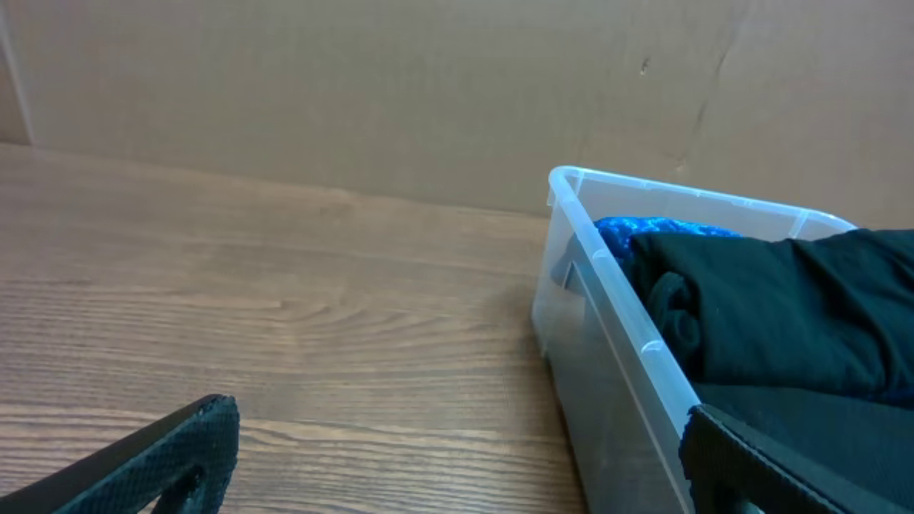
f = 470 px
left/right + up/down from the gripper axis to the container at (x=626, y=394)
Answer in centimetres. right: 8.0 centimetres, down: 8.3 centimetres
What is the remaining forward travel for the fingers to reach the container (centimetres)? 9.9 centimetres
